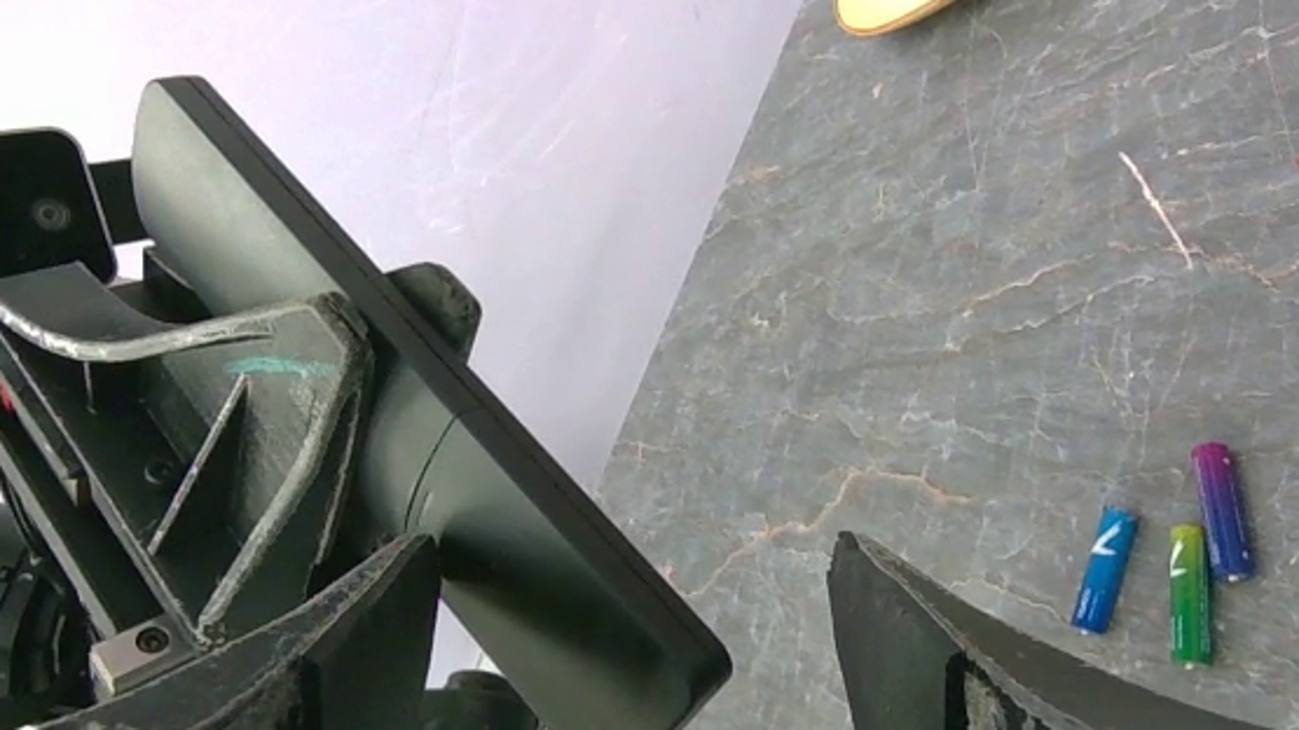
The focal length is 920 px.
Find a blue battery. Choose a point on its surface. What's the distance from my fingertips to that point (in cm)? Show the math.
Where the fingertips would meet: at (630, 558), depth ≈ 14.9 cm
Blue battery: at (1119, 525), depth ≈ 30.0 cm
Ahead = object depth − fingertip depth = 30.0 − 14.9 = 15.1 cm
Right of the fingertips ≈ 15.9 cm
Down from the fingertips ≈ 0.8 cm
Straight-line distance = √(ahead² + right² + down²) = √(15.1² + 15.9² + 0.8²) = 21.9 cm
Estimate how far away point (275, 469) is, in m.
0.165
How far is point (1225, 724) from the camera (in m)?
0.077
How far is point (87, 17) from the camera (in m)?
0.561
